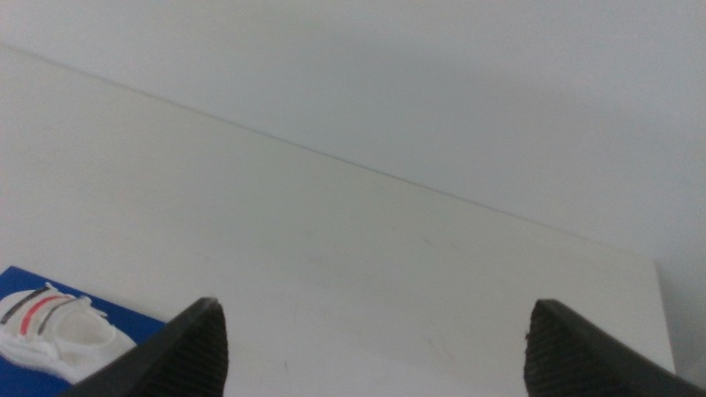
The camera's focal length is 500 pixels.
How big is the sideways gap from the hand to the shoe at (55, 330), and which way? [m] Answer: 0.220 left
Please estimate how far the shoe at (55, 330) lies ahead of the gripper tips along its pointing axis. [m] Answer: 0.201
